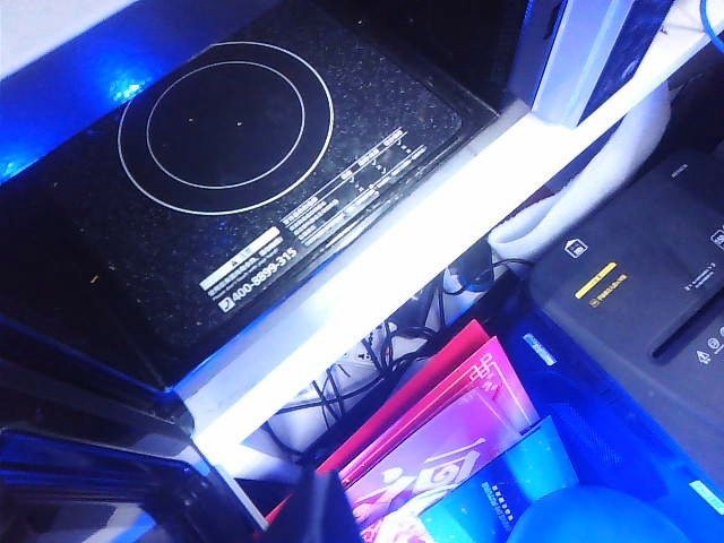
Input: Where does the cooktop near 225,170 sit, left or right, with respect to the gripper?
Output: left
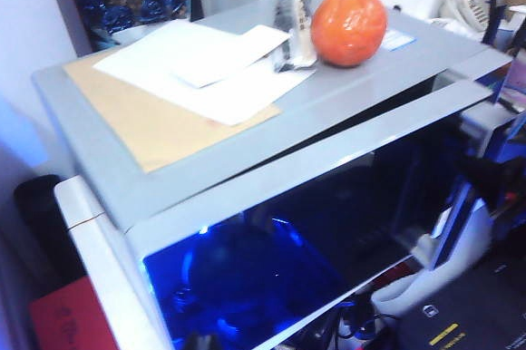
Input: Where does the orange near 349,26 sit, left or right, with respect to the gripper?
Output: right
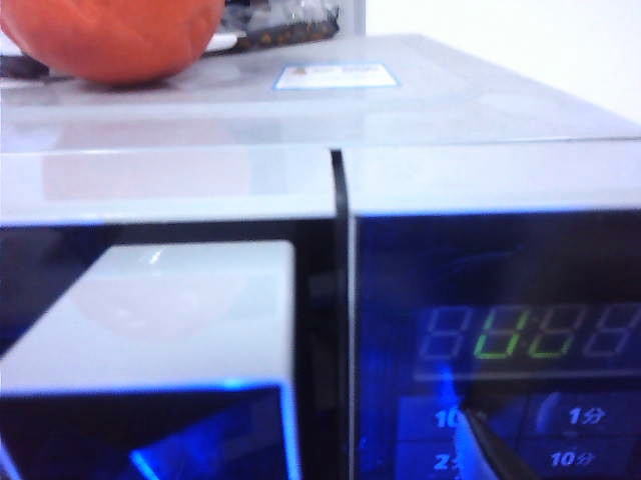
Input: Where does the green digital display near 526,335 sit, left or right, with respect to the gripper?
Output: right
